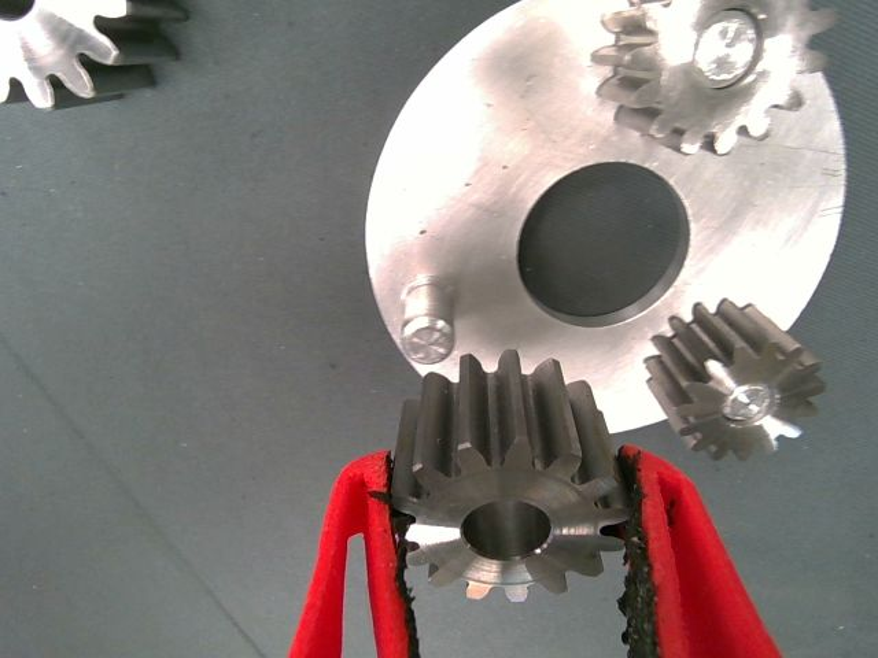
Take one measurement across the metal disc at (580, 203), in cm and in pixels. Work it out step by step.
Physical size ~ 13.4 cm
Endpoints: (387, 144), (820, 278)
Size in the image = sqrt((820 - 387)**2 + (278 - 144)**2) = 453 px
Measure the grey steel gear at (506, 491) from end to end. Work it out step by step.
Physical size ~ 4.2 cm
Endpoints: (472, 357), (530, 584)
Size in the image = sqrt((530 - 472)**2 + (584 - 357)**2) = 234 px
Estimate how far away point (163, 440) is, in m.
0.194
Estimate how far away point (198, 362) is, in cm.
17.9
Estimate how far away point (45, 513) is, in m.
0.210
